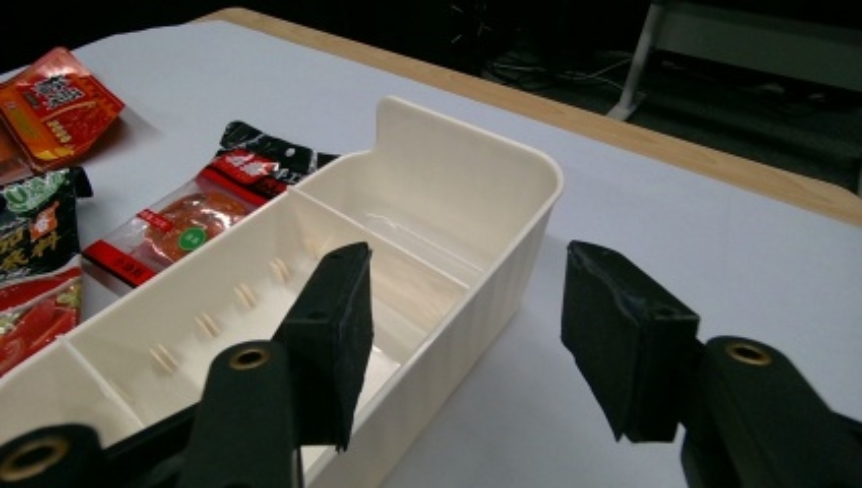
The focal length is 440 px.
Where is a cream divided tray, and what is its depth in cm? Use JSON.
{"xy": [444, 198], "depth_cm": 26.6}
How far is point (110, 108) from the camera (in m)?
0.40
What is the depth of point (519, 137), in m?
0.38
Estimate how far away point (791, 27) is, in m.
1.28
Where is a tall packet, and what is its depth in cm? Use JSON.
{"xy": [259, 165], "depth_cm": 33.8}
